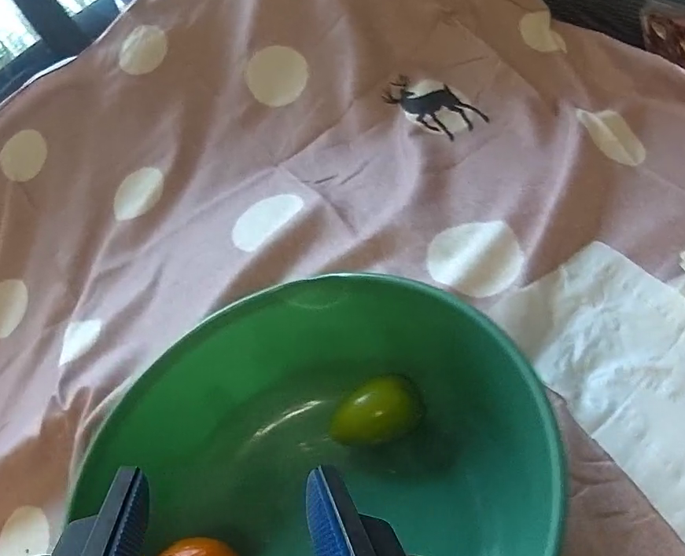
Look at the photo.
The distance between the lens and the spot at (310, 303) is 23.0 centimetres.
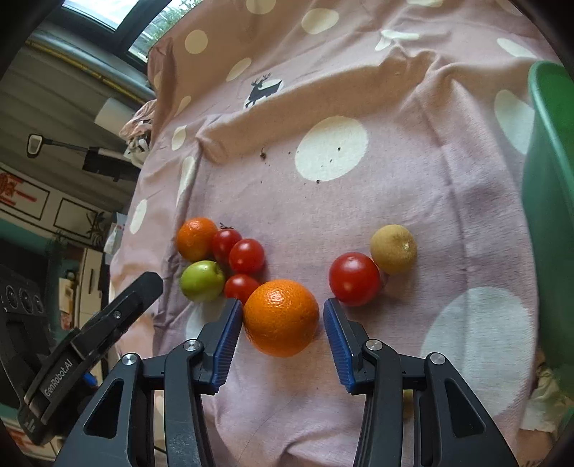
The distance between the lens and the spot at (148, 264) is 28.2 centimetres.
